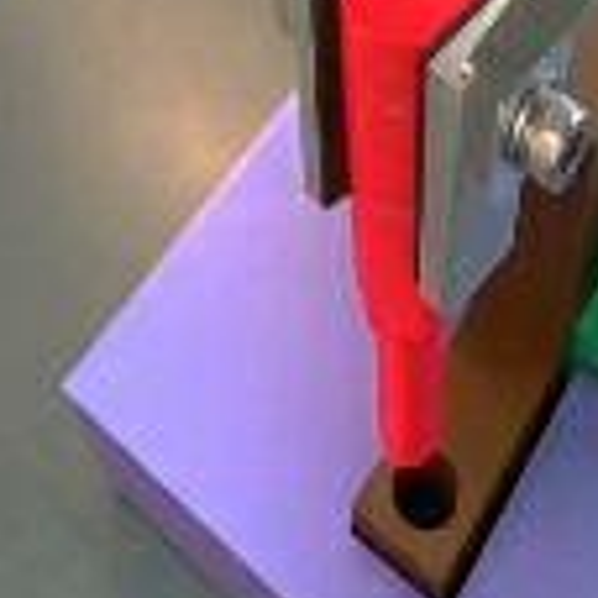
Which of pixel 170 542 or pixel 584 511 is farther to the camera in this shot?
pixel 170 542

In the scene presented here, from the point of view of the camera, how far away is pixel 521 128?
0.360 ft

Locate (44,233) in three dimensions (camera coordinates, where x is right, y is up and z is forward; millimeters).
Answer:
(-110, 21, 368)

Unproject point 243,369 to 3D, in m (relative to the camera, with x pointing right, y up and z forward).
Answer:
(-0.017, -0.017, 0.259)

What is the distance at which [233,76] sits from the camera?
15.73 inches

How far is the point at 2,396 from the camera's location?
0.33 meters

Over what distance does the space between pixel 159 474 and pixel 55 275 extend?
134 mm

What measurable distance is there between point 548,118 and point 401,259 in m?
0.04

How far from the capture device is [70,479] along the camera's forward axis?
0.31m

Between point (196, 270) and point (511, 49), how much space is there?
18.3 cm

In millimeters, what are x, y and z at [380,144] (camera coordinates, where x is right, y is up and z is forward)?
(13, 18, 133)

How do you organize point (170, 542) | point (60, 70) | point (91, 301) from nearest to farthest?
point (170, 542), point (91, 301), point (60, 70)

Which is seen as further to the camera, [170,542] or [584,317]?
[170,542]

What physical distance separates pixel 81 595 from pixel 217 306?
0.305 feet

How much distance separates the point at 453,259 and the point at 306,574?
11.6 centimetres

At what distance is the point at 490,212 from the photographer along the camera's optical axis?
0.13m

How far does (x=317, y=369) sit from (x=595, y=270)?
0.09 m

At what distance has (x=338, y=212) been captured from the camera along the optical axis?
11.18 inches

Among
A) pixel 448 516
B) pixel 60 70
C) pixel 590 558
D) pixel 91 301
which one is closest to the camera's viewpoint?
pixel 590 558

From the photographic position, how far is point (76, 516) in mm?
303

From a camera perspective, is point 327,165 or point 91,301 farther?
point 91,301

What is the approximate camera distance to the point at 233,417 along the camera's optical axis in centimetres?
25.2

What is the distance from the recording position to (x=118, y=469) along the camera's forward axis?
281 millimetres
